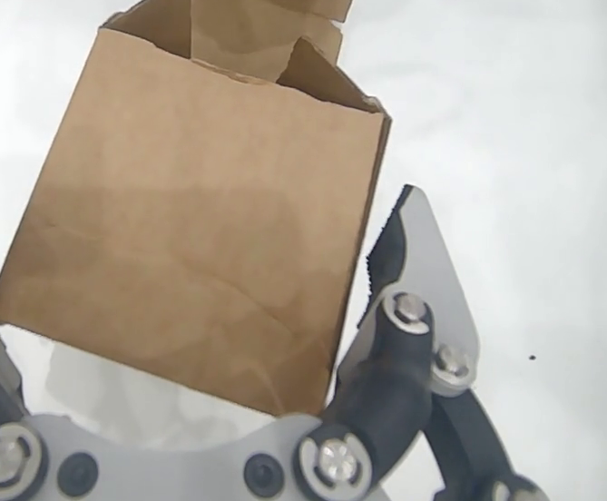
Question: Work out how far the carton near [205, 192] is from the camera's viewpoint.
Answer: approximately 102 millimetres

Question: Work out how far the point at [273, 439] is from the camera's viewpoint.
Answer: approximately 64 millimetres

Question: Work out how far the point at [19, 127] is from the camera's viewpoint.
Answer: approximately 159 millimetres

